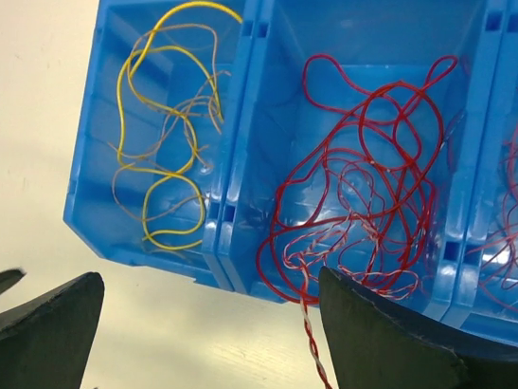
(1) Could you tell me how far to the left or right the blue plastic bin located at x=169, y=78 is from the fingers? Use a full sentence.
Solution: With respect to the gripper tips, the lateral displacement of the blue plastic bin located at x=169, y=78 is 5.2 cm left.
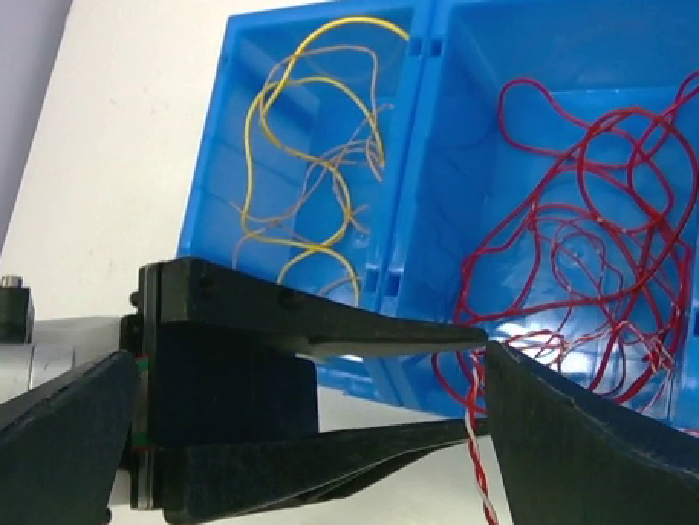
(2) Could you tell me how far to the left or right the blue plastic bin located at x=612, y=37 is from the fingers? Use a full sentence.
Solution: With respect to the gripper tips, the lateral displacement of the blue plastic bin located at x=612, y=37 is 16.2 cm right.
